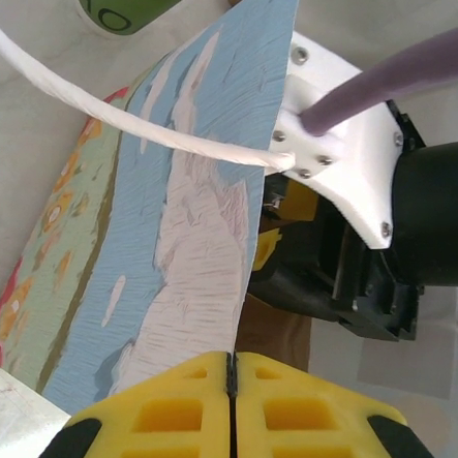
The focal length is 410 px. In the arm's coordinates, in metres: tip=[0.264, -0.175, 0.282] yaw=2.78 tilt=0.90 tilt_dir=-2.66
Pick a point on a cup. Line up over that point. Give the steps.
Cup: at (118, 1)
Going straight down, the gripper lands at: (61, 333)
Offset right in the image ≈ 0.051 m
Offset up in the image ≈ 0.239 m
Image right, in the arm's axes = (cos(yaw), sin(yaw)) = (cos(2.78), sin(2.78)) = (-0.935, 0.354)
Image up, in the arm's axes = (-sin(yaw), cos(yaw)) = (-0.354, -0.935)
Move = offset right * image right + offset up * image up = 0.051 * (-0.935, 0.354) + 0.239 * (-0.354, -0.935) = (-0.132, -0.205) m
Goal = tip + move = (0.264, -0.175) + (-0.132, -0.205) = (0.132, -0.380) m
Length of the move = sqrt((-0.132)^2 + (-0.205)^2) = 0.244 m
Lined up before the move (within 0.02 m)? 0.244 >= 0.02, so no
